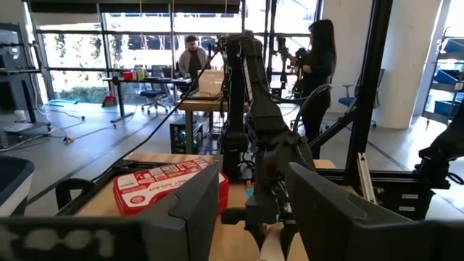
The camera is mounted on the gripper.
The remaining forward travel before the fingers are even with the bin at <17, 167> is 138 millimeters.
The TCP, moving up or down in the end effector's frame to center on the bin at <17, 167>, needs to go 72 millimeters down.
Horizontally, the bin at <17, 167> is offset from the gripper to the left.
